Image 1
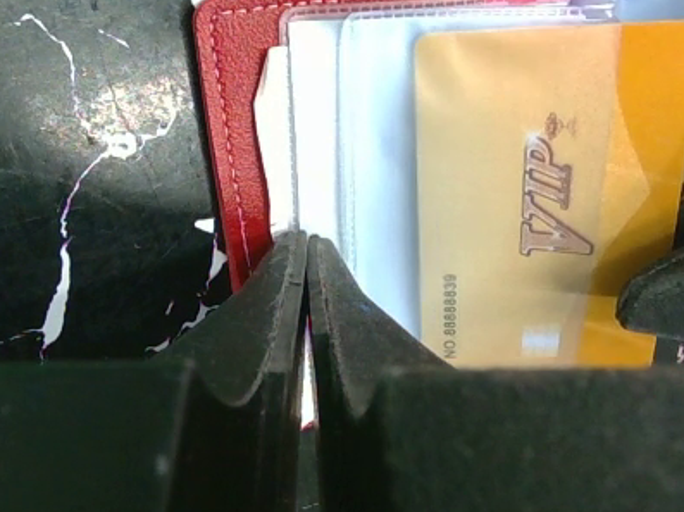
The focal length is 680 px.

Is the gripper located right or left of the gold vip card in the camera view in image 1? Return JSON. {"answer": "left"}
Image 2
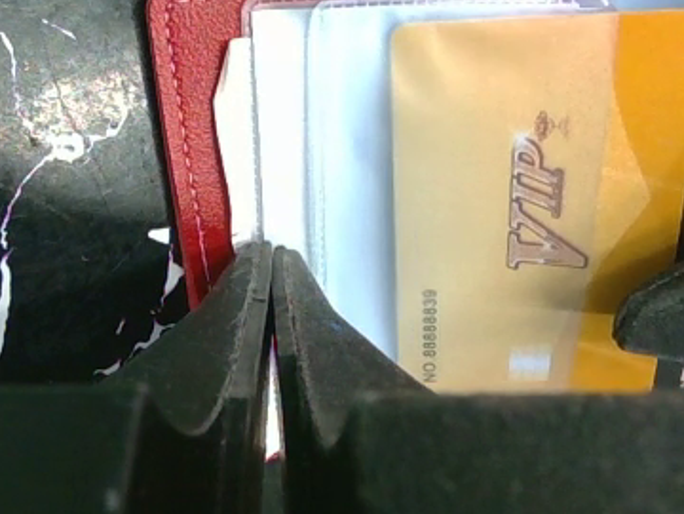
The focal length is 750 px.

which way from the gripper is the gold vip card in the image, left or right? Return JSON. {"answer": "right"}
